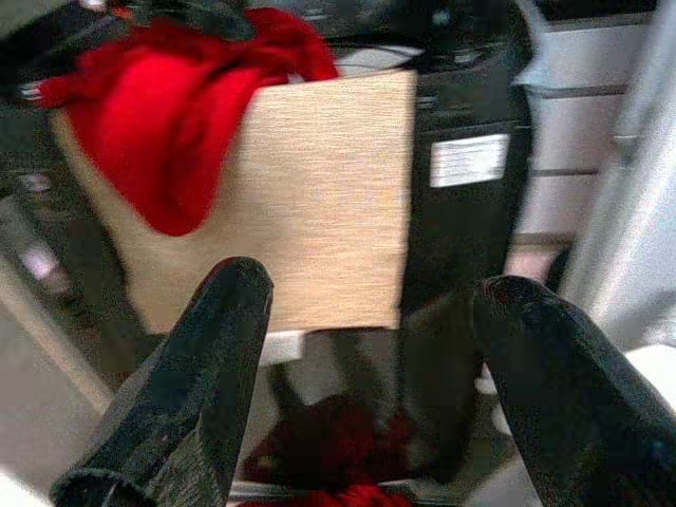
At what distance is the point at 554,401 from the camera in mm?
70

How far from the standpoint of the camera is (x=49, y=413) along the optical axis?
0.58 meters

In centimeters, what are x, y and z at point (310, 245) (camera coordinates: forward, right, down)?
(43.3, -2.6, -0.2)

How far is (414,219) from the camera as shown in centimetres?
42.0

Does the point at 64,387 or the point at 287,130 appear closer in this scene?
the point at 287,130

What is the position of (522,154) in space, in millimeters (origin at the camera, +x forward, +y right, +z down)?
(398, 177, -88)

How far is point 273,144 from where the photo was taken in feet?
1.25

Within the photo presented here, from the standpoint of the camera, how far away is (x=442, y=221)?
42.7cm

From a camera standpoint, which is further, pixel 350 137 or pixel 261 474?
pixel 261 474

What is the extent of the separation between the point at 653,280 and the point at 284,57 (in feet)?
1.25

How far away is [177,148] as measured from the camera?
37.1 cm

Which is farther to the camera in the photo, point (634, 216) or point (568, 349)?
point (634, 216)

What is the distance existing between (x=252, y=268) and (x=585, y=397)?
67mm

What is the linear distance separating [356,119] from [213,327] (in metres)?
0.33

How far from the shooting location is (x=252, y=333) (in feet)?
0.28

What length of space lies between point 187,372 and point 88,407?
0.72 metres

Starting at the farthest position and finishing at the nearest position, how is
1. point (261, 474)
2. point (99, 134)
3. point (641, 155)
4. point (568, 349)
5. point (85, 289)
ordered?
point (261, 474)
point (85, 289)
point (99, 134)
point (641, 155)
point (568, 349)

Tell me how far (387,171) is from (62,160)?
321 mm

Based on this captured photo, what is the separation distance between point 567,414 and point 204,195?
1.166ft

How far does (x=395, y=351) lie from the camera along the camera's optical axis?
559 millimetres

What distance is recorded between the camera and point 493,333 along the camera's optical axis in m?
0.09

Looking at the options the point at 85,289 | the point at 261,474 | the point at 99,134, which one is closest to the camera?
the point at 99,134

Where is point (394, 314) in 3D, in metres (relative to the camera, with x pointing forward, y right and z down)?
(0.483, 0.067, 0.076)
